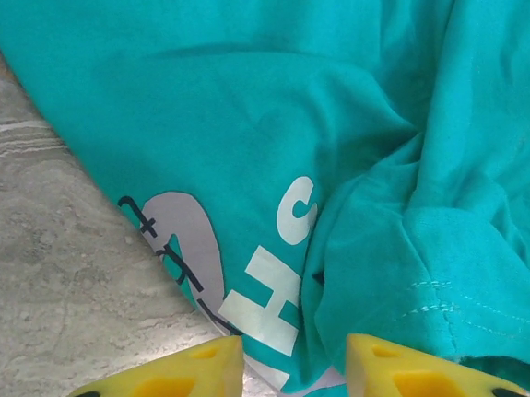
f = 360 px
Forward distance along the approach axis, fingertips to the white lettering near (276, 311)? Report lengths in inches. 1.2
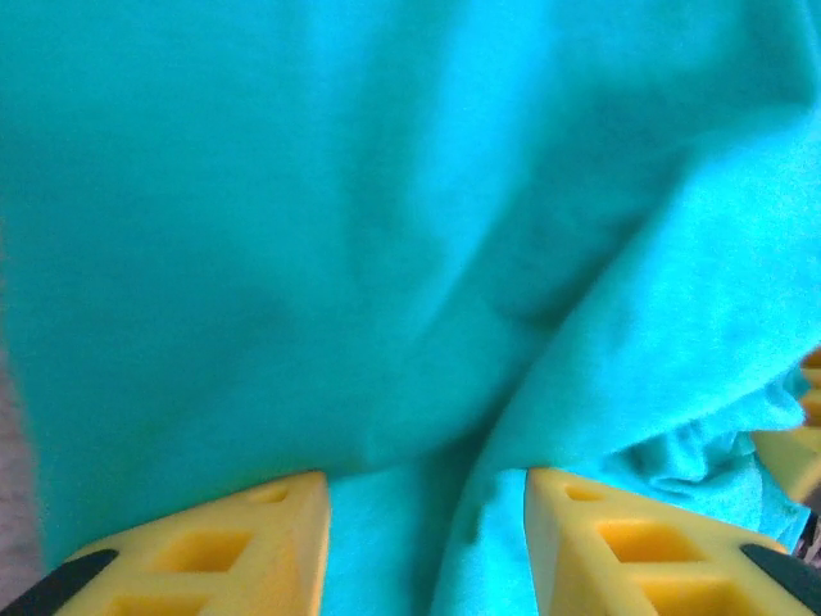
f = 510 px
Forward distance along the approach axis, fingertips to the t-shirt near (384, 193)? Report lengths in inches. 0.5
